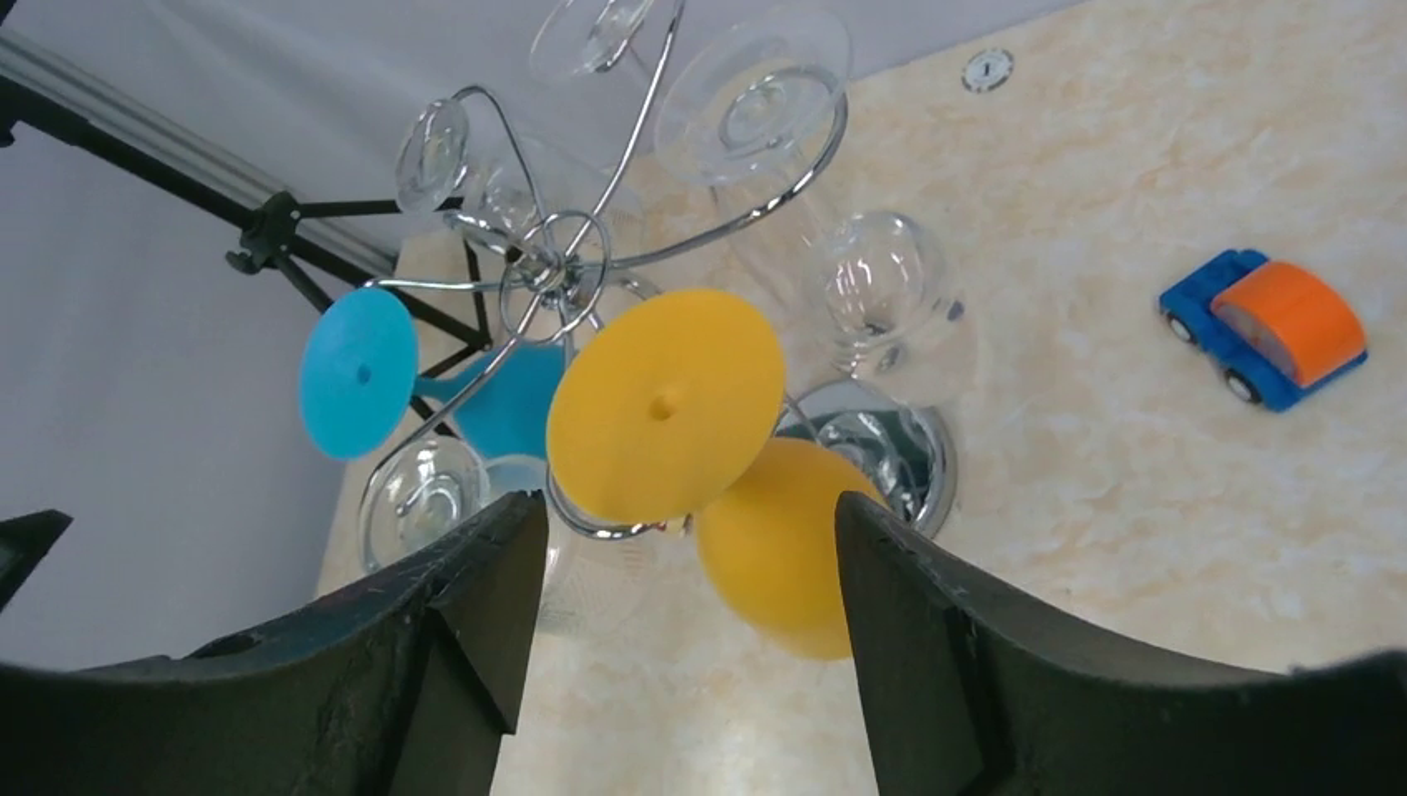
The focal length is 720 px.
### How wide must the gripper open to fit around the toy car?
9.4 centimetres.

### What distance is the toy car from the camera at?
36.8 centimetres.

